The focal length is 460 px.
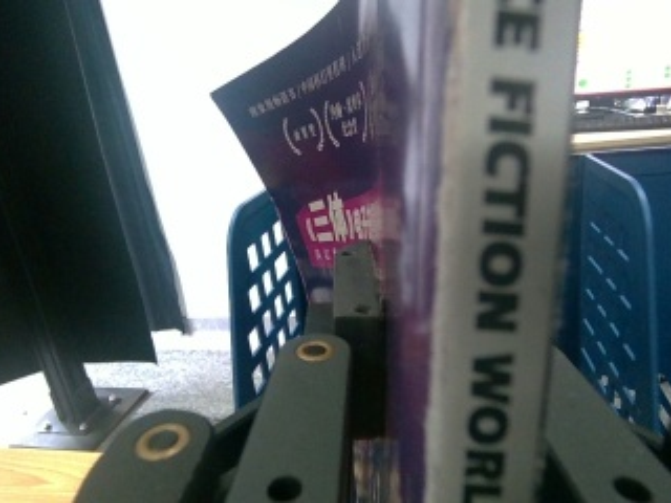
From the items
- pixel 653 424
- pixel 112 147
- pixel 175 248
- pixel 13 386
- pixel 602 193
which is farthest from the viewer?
pixel 175 248

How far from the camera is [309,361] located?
0.070 m

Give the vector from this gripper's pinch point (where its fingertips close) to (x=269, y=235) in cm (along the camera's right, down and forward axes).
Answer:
(-4.6, -1.4, 12.0)

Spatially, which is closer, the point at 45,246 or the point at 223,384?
the point at 45,246

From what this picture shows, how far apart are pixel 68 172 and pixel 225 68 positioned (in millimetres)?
664

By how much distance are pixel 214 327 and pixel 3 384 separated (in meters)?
0.759

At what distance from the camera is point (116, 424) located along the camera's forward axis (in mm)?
1429

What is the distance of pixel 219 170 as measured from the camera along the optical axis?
70.43 inches

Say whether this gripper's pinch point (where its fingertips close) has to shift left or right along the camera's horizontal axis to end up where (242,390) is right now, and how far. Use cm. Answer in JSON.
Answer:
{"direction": "left", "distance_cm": 5.6}

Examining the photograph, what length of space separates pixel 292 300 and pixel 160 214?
1.750m

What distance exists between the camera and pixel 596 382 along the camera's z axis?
225 millimetres

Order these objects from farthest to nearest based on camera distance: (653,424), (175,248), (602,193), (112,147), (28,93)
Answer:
(175,248)
(112,147)
(28,93)
(602,193)
(653,424)

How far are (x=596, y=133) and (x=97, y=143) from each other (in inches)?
60.14

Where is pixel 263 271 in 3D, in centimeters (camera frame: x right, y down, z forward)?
(-3.6, 1.0, 22.9)

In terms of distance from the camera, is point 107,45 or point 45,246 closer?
point 45,246

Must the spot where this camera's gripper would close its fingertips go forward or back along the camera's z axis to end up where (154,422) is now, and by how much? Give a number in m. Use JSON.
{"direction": "back", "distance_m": 0.051}

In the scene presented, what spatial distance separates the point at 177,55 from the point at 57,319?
99.4 centimetres

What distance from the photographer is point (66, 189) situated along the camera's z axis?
1.348 meters

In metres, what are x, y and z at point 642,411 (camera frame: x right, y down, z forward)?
(0.118, 0.062, 0.169)

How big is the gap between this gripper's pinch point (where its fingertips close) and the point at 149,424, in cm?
6.6

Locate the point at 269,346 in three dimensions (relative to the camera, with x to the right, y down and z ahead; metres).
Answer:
(-0.034, 0.050, 0.239)

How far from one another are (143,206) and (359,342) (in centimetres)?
185.6

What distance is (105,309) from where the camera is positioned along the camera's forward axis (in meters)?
1.481

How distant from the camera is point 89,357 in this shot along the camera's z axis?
5.005ft

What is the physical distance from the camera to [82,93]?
4.203 feet

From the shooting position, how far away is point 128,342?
5.027 feet

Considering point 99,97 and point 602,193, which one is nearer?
point 602,193
